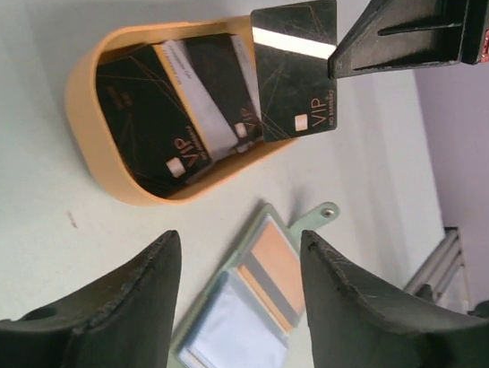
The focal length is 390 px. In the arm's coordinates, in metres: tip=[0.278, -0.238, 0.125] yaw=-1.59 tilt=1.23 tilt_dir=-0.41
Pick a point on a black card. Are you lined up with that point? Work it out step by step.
Black card: at (295, 27)
Where the gripper would land if lowered vertically: (99, 247)
Gap right in the image ≈ 0.068 m
Gap up in the image ≈ 0.129 m
Image right, in the arm's axes = (cos(yaw), sin(yaw)) = (cos(-1.59), sin(-1.59)) = (-0.019, -1.000)
Image up, in the arm's axes = (-sin(yaw), cos(yaw)) = (1.000, -0.019)
Move = gap right × image right + gap up × image up = 0.068 × (-0.019, -1.000) + 0.129 × (1.000, -0.019) = (0.128, -0.070) m
New position = tip + move = (0.278, -0.238) + (0.128, -0.070) = (0.406, -0.308) m
Length of the move = √(0.128² + (-0.070)²) = 0.146 m
Lined up (within 0.02 m)? 0.146 ≥ 0.02, so no
